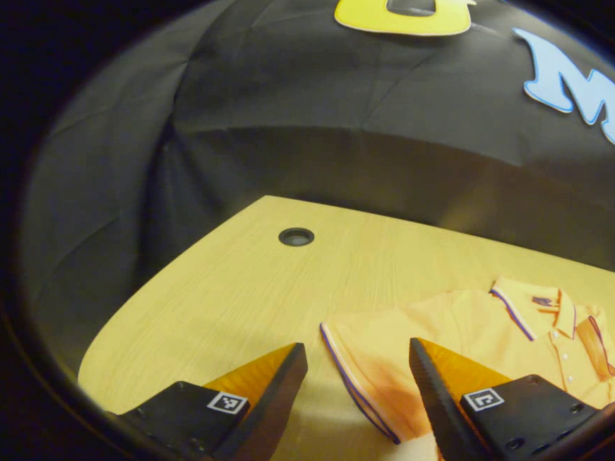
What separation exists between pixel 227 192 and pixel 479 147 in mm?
591

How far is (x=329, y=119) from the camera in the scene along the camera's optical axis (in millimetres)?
394

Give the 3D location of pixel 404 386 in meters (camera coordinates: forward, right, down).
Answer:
(0.133, 0.073, 0.148)

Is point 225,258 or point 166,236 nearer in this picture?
point 225,258

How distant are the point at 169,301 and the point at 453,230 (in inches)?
19.90

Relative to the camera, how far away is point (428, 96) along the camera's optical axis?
29.5cm

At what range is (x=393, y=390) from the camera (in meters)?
0.131

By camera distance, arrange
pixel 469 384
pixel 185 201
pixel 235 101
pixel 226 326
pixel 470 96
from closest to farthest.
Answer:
pixel 469 384 → pixel 226 326 → pixel 470 96 → pixel 235 101 → pixel 185 201

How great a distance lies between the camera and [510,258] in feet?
0.975

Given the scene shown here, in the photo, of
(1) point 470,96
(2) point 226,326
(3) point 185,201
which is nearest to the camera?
(2) point 226,326

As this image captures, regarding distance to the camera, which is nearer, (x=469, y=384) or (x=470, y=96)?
(x=469, y=384)

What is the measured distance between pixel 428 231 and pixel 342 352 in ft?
1.023

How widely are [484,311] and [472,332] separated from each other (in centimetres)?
4.0

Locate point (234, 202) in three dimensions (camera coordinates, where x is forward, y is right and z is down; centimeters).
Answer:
(58.6, -20.1, -8.7)

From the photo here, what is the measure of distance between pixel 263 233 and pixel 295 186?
0.179 metres

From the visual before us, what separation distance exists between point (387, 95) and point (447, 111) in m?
0.114

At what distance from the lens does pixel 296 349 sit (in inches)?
5.04

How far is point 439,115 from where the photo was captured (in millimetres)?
303

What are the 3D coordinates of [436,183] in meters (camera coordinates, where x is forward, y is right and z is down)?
(0.364, 0.234, -0.104)

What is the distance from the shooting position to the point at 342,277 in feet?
0.895

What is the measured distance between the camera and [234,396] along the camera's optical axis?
0.069 meters

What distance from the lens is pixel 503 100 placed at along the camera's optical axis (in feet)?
0.737

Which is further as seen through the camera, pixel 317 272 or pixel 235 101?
pixel 235 101
